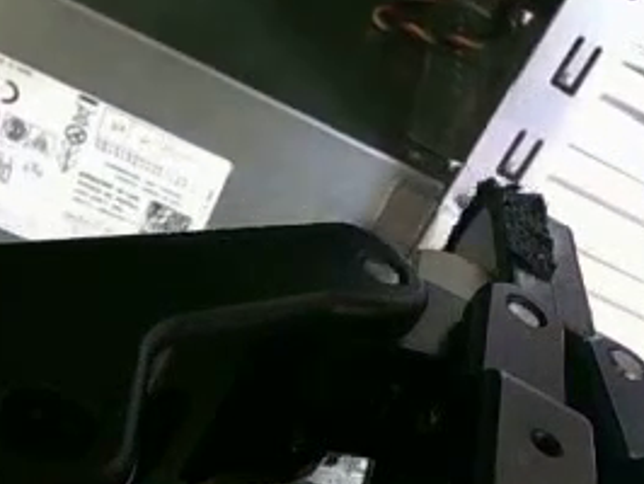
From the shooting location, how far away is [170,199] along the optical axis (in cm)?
23.0

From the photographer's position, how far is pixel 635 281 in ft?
1.294

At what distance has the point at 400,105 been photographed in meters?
0.240

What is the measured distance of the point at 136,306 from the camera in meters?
0.089

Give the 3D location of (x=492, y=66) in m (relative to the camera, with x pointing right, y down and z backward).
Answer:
(0.046, -0.047, -0.257)

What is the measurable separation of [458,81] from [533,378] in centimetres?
17.6

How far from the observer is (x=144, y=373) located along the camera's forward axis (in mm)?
81

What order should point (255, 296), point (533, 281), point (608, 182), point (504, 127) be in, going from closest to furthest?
1. point (255, 296)
2. point (533, 281)
3. point (504, 127)
4. point (608, 182)

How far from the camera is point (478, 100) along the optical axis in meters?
0.248

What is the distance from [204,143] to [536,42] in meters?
0.078

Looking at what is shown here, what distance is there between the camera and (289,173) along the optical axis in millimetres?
222

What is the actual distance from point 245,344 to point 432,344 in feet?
0.086

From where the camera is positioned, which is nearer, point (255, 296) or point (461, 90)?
point (255, 296)

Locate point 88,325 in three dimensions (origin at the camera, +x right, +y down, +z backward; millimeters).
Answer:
(-19, 7, -84)

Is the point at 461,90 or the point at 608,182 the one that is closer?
the point at 461,90

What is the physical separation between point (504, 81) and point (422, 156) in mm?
32

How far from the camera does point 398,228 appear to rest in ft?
0.730

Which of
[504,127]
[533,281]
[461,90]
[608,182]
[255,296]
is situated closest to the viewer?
[255,296]

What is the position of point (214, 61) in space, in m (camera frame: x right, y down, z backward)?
(-0.023, -0.039, -0.217)

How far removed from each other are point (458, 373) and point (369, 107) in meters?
0.136

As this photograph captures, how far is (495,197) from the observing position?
15.2 cm

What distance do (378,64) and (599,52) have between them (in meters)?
0.086
